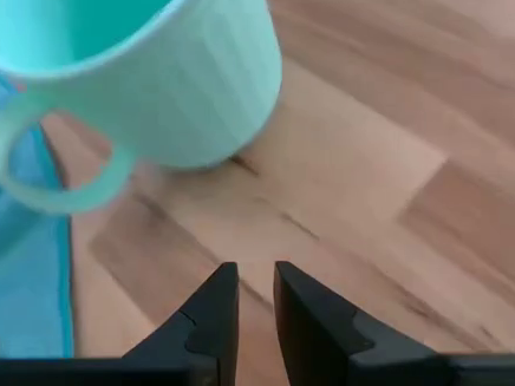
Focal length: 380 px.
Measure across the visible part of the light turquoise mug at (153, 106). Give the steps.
Physical size ≈ 9.9 cm
Edge pixels: (4, 106), (274, 106)
Size in the image = 274 − 4 = 270 px
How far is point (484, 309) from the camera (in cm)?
13.5
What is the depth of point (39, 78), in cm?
9.7
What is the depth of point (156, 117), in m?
0.121
